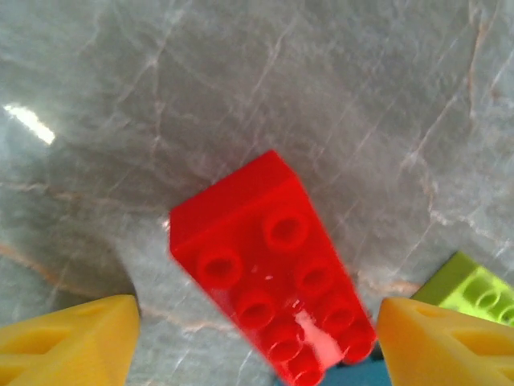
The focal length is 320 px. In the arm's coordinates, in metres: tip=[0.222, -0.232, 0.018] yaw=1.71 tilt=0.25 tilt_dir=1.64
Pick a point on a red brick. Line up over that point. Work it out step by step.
Red brick: at (274, 265)
Going straight down, the gripper lands at: (257, 310)
Offset right in the picture ≈ 0.001 m
Offset up in the picture ≈ 0.025 m
Picture right, in the arm's axes = (cos(yaw), sin(yaw)) = (cos(1.71), sin(1.71)) = (-0.139, 0.990)
Picture up, in the arm's axes = (-sin(yaw), cos(yaw)) = (-0.990, -0.139)
Move = offset right × picture right + offset up × picture up = 0.001 × (-0.139, 0.990) + 0.025 × (-0.990, -0.139) = (-0.025, -0.002) m
Target = tip + move = (0.222, -0.232) + (-0.025, -0.002) = (0.197, -0.234) m
Distance to move = √((-0.025)² + (-0.002)²) = 0.025 m
Lined up already (within 0.02 m)? 0.025 ≥ 0.02, so no
